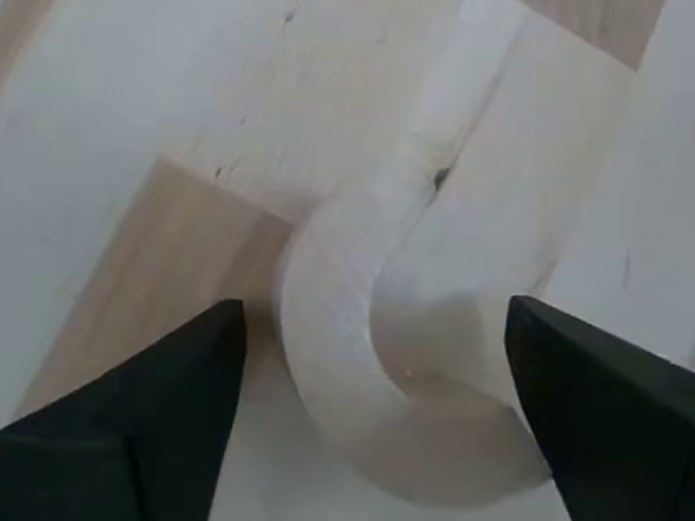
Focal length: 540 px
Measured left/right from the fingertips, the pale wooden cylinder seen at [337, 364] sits 9 mm left.
